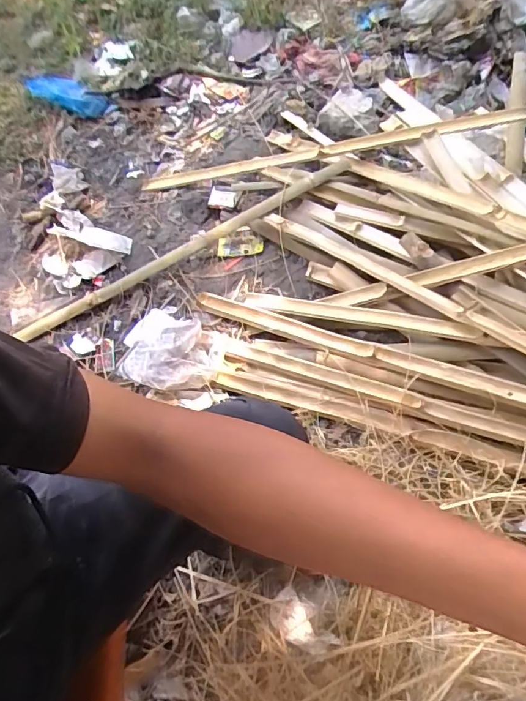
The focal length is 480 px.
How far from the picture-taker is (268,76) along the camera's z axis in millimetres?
1320

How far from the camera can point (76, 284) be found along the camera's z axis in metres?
1.064

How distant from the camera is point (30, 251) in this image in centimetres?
111.2

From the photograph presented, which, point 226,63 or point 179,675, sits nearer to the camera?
point 179,675

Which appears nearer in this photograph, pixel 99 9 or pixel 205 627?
pixel 205 627

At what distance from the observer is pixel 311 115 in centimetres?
126.1

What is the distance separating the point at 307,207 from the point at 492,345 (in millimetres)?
497

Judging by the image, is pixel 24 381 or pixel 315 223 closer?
pixel 24 381

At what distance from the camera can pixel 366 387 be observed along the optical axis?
0.880 metres

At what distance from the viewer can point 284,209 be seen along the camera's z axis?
43.37 inches

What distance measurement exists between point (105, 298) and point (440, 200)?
73.3 centimetres

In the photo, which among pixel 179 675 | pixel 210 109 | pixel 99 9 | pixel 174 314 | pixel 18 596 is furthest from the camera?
pixel 99 9

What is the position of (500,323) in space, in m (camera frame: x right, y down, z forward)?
(0.415, -0.047, 0.847)

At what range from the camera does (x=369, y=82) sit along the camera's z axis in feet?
4.291

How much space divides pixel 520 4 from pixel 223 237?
110.8cm

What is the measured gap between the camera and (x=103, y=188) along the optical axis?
47.14 inches

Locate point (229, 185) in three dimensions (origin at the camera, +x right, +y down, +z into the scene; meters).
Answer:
(-0.080, -0.394, 1.154)

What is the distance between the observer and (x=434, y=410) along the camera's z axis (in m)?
0.843

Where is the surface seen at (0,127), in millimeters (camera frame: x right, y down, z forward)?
(-690, -588, 1270)

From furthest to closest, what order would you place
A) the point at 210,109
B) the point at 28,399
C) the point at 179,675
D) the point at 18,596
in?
the point at 210,109 → the point at 179,675 → the point at 18,596 → the point at 28,399

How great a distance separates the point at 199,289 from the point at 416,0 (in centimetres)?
102.7

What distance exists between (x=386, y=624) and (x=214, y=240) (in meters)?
0.808

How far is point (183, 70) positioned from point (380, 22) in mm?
573
